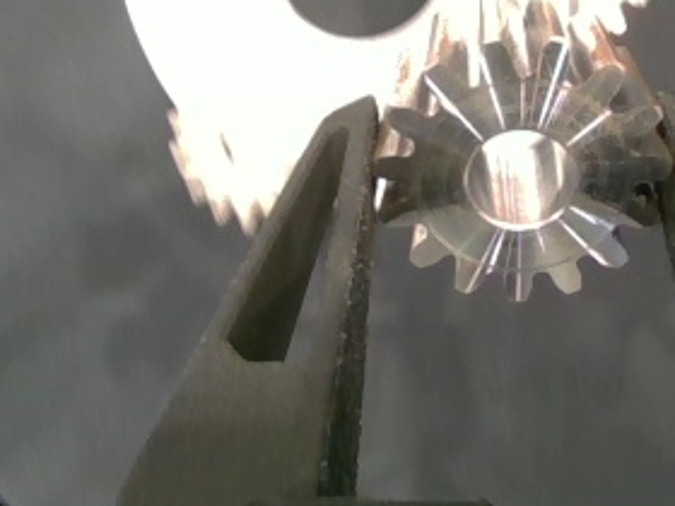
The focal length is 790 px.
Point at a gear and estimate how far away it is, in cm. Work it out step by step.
Location: (521, 157)
Edge pixels: (415, 231), (645, 89)
Apparent size = √((645 - 415)² + (231 - 89)²) = 270 px
Real size ≈ 3.9 cm
Depth = focal length · real size / apparent size = 790 · 3.9 / 270 = 11.4 cm
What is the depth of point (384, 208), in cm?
11.6
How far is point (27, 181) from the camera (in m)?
0.248
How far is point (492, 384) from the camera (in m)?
0.249
